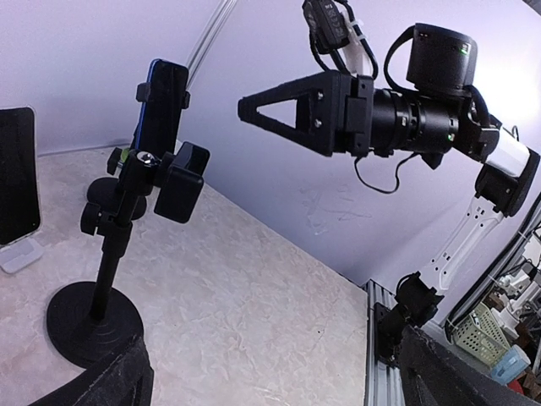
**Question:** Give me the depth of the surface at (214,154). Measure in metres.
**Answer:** 0.823 metres

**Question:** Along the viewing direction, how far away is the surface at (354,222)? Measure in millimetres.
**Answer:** 756 millimetres

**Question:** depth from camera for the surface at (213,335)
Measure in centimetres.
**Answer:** 35.9 centimetres

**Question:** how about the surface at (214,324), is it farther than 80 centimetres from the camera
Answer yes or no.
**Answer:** no

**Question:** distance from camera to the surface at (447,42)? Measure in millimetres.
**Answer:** 205 millimetres

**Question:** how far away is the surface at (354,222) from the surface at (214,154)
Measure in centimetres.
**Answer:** 42.6 centimetres

